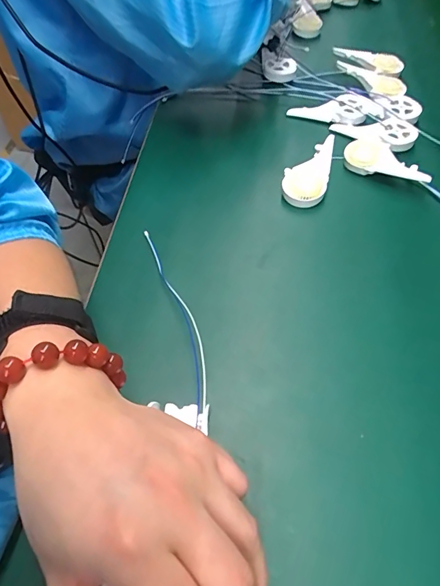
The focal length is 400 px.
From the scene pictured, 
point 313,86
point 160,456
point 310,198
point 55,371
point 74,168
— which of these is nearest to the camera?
point 160,456

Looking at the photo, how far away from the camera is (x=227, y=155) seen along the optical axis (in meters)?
0.469

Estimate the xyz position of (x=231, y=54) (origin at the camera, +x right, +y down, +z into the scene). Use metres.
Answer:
(0.012, -0.245, 0.410)

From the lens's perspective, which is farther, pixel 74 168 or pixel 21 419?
pixel 74 168

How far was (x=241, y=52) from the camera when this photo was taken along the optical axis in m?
0.423

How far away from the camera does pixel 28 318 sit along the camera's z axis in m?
0.234

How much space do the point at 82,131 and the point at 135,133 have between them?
0.075 m

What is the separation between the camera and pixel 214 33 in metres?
0.404

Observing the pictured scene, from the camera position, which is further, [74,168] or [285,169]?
[74,168]

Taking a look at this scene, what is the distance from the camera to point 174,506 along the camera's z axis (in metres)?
0.169

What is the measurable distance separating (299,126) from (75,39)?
305 millimetres

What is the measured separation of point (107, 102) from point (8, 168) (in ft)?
0.971

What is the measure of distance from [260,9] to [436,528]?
0.489 m

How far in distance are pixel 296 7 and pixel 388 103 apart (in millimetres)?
275

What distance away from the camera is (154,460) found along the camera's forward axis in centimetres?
18.6

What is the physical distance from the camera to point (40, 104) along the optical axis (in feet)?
1.975

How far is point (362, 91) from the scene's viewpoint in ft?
1.691

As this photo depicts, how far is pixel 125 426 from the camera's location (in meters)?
0.200

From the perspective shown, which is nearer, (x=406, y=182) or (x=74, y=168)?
(x=406, y=182)

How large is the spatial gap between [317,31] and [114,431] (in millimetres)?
647

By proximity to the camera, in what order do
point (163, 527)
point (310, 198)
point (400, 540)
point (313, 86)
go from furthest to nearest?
point (313, 86), point (310, 198), point (400, 540), point (163, 527)

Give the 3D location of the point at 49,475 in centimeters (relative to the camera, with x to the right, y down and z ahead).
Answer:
(-7.6, 8.1, 17.7)

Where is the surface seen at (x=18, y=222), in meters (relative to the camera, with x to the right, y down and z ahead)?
(-0.149, -0.052, 0.295)
